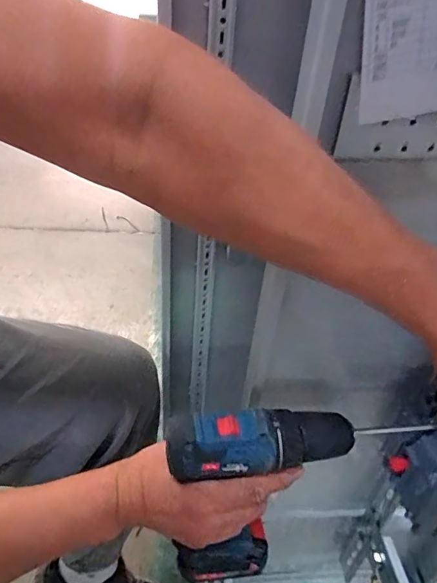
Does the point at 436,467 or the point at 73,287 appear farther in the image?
the point at 73,287

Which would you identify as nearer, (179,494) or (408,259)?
(408,259)

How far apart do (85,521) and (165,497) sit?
0.070 metres

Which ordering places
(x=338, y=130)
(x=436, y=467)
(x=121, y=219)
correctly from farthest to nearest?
(x=121, y=219), (x=436, y=467), (x=338, y=130)

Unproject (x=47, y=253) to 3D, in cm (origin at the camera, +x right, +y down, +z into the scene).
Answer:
(-61.3, -13.6, 156.4)

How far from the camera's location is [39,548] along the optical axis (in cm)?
36.3

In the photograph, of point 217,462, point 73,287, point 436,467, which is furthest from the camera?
point 73,287

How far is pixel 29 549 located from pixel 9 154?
6.330ft

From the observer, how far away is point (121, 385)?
479 millimetres

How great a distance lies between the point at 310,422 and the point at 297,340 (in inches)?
4.03

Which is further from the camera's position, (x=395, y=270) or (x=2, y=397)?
(x=2, y=397)

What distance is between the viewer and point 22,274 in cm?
150.0

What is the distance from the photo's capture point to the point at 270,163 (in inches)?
9.80

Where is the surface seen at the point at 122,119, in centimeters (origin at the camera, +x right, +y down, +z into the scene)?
(-4.9, -8.7, 22.1)

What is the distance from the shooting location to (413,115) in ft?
1.052

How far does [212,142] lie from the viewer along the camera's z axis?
23.2 cm

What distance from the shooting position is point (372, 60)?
29.0cm

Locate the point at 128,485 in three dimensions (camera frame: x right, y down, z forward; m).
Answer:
(-0.082, 0.171, 0.413)

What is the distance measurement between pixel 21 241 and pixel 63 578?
3.816 feet

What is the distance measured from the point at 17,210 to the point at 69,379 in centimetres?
147.7

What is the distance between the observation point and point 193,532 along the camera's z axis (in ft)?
1.324

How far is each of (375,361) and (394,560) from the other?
1.029 feet

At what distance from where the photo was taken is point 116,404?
473 mm
